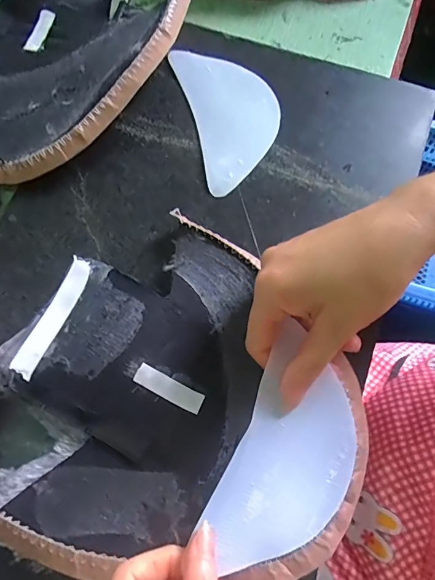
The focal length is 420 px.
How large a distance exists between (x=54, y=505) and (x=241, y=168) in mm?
271

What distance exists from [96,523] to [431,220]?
0.25 meters

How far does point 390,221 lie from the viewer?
0.709ft

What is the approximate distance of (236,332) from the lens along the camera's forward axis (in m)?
0.28

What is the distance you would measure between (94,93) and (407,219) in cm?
25.0

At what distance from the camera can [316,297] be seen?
0.23 m

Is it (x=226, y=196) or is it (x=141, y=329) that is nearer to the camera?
(x=141, y=329)

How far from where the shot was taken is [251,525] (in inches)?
9.27

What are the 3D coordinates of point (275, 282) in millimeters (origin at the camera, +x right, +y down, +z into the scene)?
(32, -4, 232)

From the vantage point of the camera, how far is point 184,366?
0.897 feet

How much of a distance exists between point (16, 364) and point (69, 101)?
208 millimetres

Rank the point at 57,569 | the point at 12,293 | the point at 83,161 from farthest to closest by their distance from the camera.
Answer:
1. the point at 83,161
2. the point at 12,293
3. the point at 57,569

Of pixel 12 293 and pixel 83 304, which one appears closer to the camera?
pixel 83 304

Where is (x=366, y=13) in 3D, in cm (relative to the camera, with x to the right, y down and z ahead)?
(14.9, -27.7, 41.8)

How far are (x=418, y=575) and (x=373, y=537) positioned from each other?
3.8 cm

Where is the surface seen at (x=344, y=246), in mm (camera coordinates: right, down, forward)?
(68, -23, 223)

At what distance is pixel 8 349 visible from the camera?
0.25m

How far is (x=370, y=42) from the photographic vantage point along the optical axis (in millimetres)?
410

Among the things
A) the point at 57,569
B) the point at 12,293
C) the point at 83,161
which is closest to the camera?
the point at 57,569

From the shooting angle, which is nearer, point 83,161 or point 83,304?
point 83,304

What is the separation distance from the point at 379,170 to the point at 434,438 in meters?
0.21

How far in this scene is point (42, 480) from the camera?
0.26 m

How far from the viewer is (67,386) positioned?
256 millimetres
